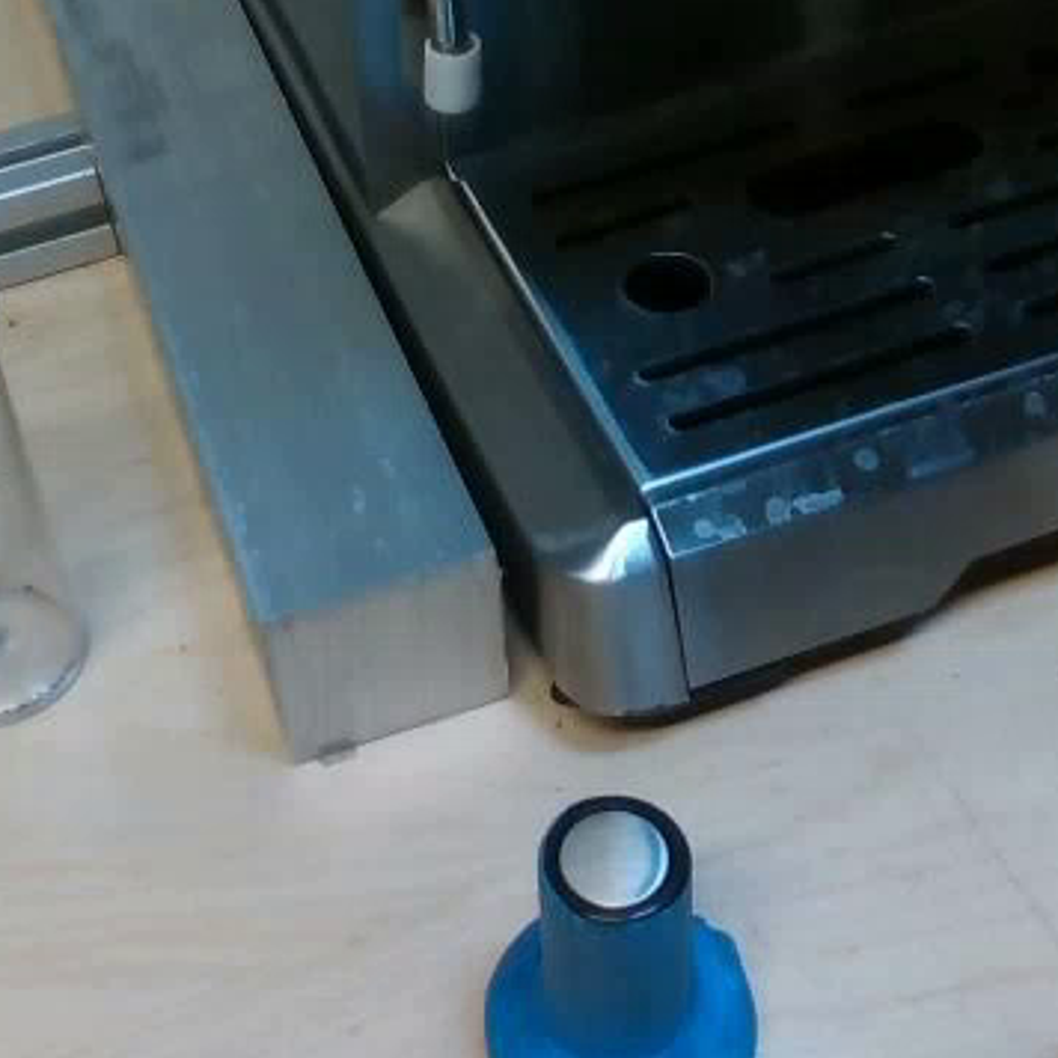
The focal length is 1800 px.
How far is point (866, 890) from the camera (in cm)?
35.9
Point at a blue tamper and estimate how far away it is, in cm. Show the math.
Location: (622, 1020)
Edges: (515, 940), (755, 1028)
Apparent span = √((755 - 515)² + (1028 - 940)²) = 256 px
Actual span ≈ 4.6 cm
Distance from the camera = focal length · actual span / apparent span = 1800 · 4.6 / 256 = 32.3 cm
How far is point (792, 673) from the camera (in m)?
0.394
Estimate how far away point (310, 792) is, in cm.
39.1
